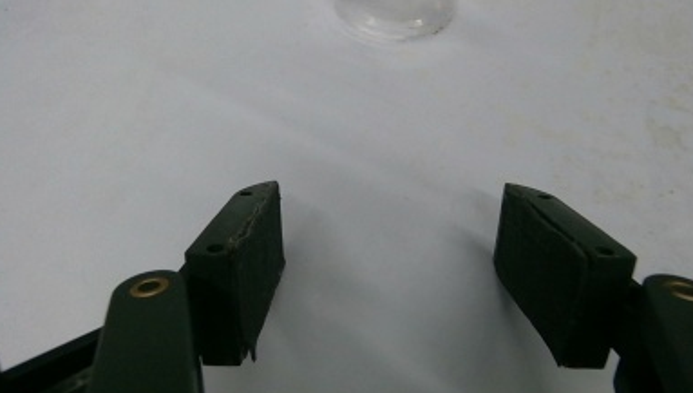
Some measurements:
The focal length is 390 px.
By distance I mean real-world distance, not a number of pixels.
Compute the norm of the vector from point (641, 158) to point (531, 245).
approximately 76 millimetres

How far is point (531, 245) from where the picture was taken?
approximately 78 millimetres

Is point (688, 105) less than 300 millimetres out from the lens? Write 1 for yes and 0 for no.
1

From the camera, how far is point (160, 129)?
approximately 131 millimetres

